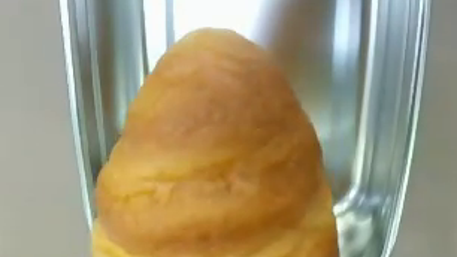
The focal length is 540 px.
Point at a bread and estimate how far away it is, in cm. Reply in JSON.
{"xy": [215, 232], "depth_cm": 9.2}
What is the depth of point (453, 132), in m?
0.230
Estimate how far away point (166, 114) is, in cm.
9.5
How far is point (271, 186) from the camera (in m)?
0.093
